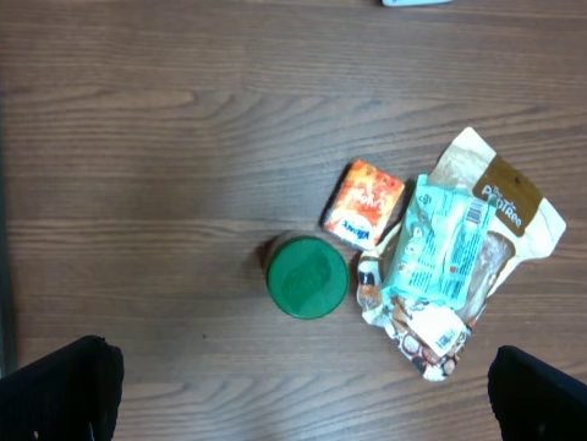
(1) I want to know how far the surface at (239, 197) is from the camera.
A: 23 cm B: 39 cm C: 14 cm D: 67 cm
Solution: B
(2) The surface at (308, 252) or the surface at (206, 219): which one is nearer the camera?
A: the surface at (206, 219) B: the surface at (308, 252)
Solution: B
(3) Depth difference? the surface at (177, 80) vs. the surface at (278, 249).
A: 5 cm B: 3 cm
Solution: A
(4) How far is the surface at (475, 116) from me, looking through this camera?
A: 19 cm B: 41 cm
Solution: B
